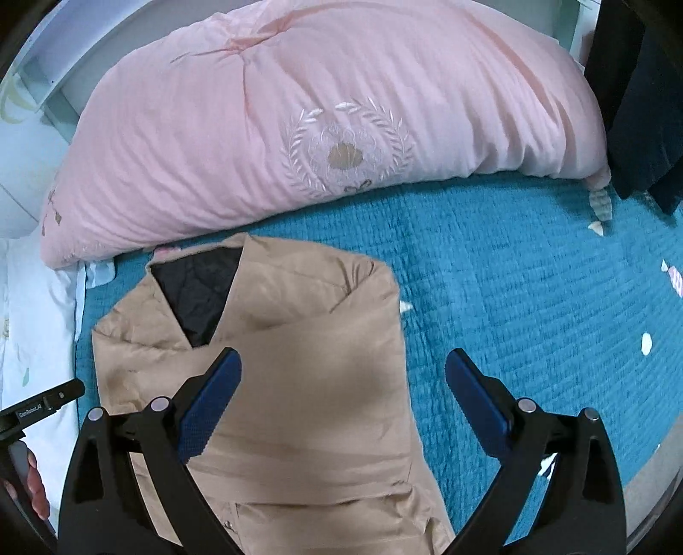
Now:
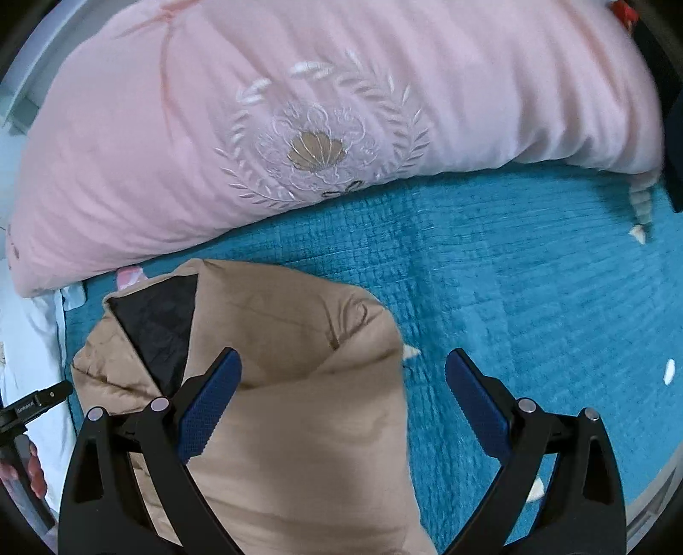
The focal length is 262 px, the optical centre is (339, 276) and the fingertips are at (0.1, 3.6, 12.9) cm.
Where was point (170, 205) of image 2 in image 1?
[236, 185]
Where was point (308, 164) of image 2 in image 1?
[339, 164]
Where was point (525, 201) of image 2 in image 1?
[491, 203]
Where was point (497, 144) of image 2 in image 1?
[460, 155]
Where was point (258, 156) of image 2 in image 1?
[308, 156]
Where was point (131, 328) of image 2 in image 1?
[172, 288]
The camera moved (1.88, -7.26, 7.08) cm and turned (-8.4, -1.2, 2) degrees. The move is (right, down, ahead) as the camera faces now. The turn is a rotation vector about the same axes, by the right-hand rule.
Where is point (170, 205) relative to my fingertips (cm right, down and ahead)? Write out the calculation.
Match in image 1: (236, 185)
Lens distortion: too large to triangulate
Depth ≈ 15.7 cm
Right of the camera ≈ -12.3 cm
Down from the camera ≈ -5.2 cm
Offset = (right, down, depth) - fingertips = (-12.3, -5.2, 15.7) - (0.1, 3.6, 12.9) = (-12.4, -8.8, 2.8) cm
Would the fingertips close on that exact spot? no
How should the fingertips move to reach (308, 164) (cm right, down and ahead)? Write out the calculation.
Match in image 1: (339, 164)
Lens distortion: too large to triangulate
Depth ≈ 14.7 cm
Right of the camera ≈ -1.9 cm
Down from the camera ≈ -6.8 cm
Offset = (right, down, depth) - fingertips = (-1.9, -6.8, 14.7) - (0.1, 3.6, 12.9) = (-2.0, -10.4, 1.8) cm
Would the fingertips close on that exact spot? no
